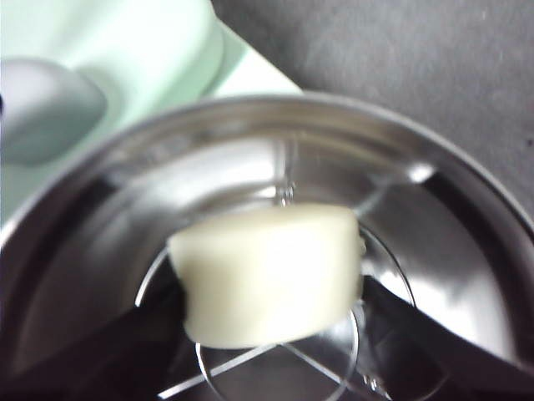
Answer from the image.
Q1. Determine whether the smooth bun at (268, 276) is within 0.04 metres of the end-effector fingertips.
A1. yes

